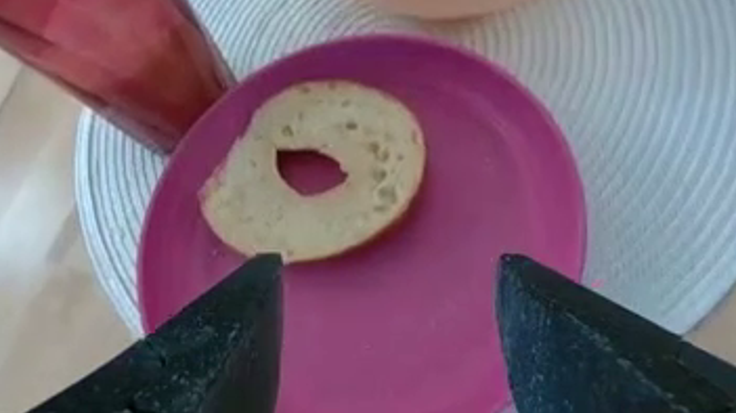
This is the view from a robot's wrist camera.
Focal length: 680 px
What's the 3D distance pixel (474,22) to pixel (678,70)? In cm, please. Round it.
That's roughly 10 centimeters.
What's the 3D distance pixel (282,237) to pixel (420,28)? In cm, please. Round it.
That's roughly 14 centimeters.
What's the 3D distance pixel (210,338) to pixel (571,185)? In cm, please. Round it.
That's roughly 22 centimeters.
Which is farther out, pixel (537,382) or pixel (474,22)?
Looks like pixel (474,22).
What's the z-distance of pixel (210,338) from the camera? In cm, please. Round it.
It's about 8 centimeters away.
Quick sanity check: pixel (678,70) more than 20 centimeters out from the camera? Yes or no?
yes
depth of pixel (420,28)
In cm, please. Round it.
Depth: 35 centimeters.
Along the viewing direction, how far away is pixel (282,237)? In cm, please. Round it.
Roughly 30 centimeters from the viewpoint.
